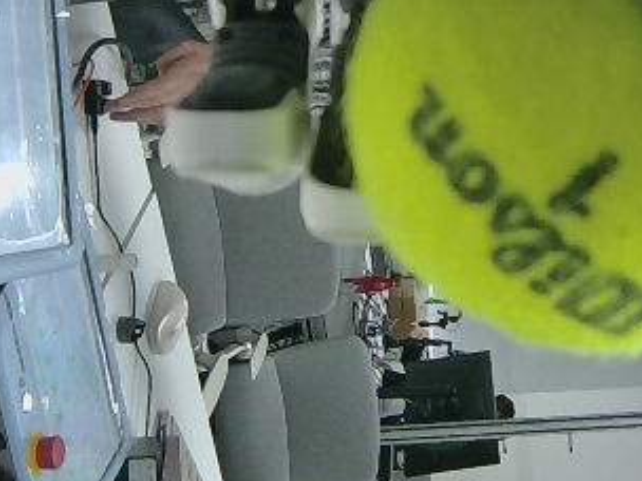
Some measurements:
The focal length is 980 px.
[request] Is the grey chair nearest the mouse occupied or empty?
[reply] It looks empty
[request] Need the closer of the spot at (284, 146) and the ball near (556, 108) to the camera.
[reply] ball near (556, 108)
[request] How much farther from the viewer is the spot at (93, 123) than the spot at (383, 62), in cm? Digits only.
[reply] 101.9
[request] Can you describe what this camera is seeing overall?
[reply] The view is turned on its side and shows an indoor workspace with a white table, grey chairs and a computer mouse. A bright yellow-green tennis ball fills the upper right, next to white-tipped gripper fingers. A person's hand is near some cables on the table, and more equipment is in the background.
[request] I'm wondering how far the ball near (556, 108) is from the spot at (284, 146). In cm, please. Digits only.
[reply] 6.2
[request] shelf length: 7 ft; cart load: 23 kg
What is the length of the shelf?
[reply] 7 ft
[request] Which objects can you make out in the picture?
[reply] Tennis ball, gripper fingers, mouse, chairs, table, cables, hand, red button
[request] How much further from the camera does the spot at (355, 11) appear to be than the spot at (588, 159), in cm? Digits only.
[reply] 4.6
